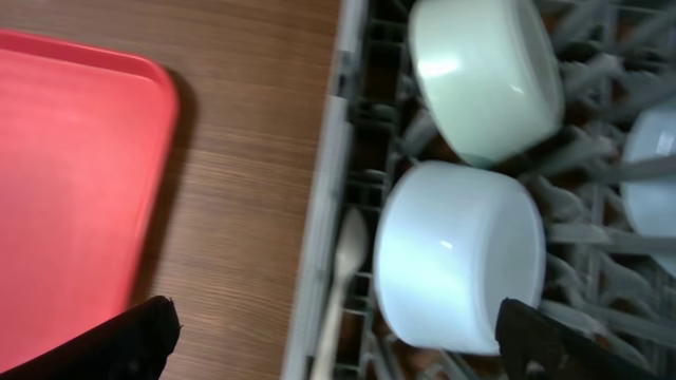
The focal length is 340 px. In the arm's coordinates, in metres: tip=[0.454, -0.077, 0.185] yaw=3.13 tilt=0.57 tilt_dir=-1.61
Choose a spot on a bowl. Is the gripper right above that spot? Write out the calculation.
Bowl: at (458, 260)
Spot straight below the gripper: (330, 262)
Gap right in the image ≈ 0.059 m
Gap up in the image ≈ 0.011 m
Image right, in the arm's axes = (cos(yaw), sin(yaw)) = (cos(3.13), sin(3.13)) = (-1.000, 0.012)
Image up, in the arm's axes = (-sin(yaw), cos(yaw)) = (-0.012, -1.000)
Move = gap right · image right + gap up · image up = 0.059 · (-1.000, 0.012) + 0.011 · (-0.012, -1.000) = (-0.059, -0.010) m
Goal = tip + move = (0.454, -0.077) + (-0.059, -0.010) = (0.395, -0.087) m
Length of the move = √((-0.059)² + (-0.010)²) = 0.060 m
Lined up (within 0.02 m)? 0.060 ≥ 0.02, so no
